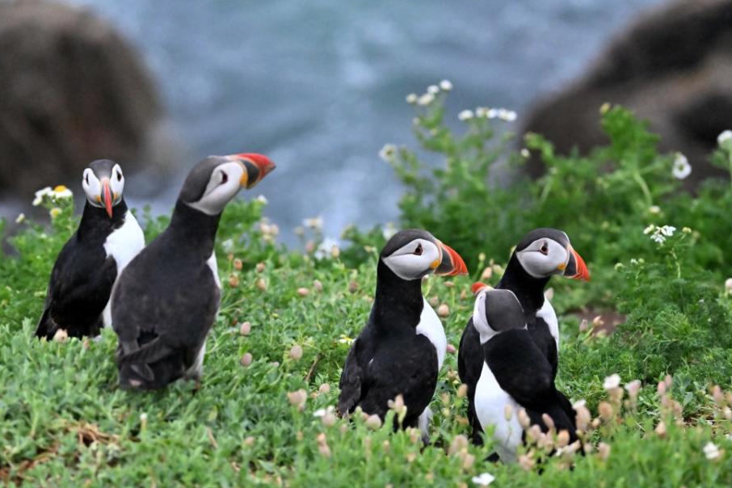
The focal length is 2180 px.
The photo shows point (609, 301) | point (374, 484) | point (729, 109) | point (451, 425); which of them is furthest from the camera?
point (729, 109)

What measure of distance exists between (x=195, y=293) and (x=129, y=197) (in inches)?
867

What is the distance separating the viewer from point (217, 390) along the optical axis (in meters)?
9.38

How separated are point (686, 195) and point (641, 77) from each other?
458 inches

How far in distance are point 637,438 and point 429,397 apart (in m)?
1.41

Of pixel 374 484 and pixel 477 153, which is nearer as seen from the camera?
pixel 374 484

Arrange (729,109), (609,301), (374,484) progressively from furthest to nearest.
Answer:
1. (729,109)
2. (609,301)
3. (374,484)

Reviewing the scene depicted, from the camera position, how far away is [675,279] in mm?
11576

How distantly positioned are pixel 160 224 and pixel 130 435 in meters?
5.98

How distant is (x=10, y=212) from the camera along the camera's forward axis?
2766 centimetres

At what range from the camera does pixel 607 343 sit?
39.6 ft

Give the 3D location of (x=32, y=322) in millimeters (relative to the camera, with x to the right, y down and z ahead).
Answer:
(-1867, 441, 12189)

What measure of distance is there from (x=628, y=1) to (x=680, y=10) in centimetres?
1441

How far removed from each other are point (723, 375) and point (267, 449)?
3063 millimetres

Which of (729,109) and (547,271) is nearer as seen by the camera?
(547,271)

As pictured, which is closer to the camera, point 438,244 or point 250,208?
point 438,244

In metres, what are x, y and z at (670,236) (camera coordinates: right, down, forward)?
(1.66, -0.04, 11.86)

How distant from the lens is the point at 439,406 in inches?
429

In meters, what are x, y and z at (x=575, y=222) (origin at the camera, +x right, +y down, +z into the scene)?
(1.67, -0.17, 17.34)

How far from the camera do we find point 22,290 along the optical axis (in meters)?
13.3

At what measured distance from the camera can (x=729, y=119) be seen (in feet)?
82.6

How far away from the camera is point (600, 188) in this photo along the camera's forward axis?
56.7ft

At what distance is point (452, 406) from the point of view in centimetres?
1030
